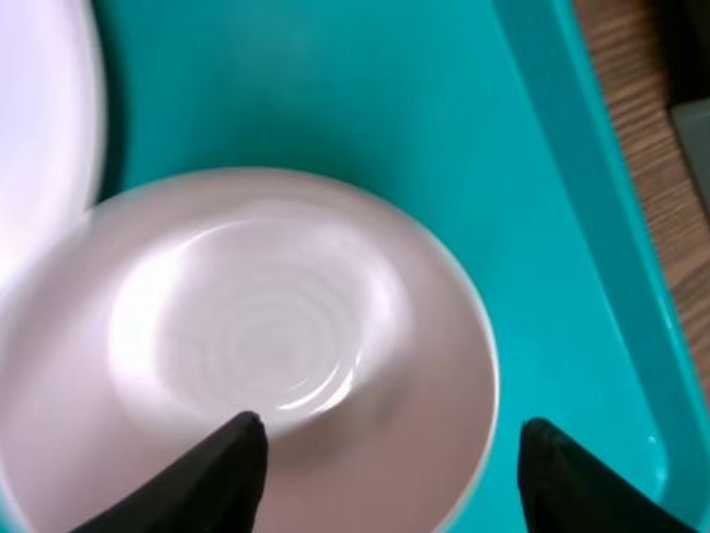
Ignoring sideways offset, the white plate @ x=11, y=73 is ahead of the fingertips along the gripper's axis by 0.063 m.
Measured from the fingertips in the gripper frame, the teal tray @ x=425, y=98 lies 0.010 m to the right, 0.053 m up and 0.090 m forward.
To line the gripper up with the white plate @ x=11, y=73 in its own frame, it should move 0.100 m to the left and 0.063 m up.
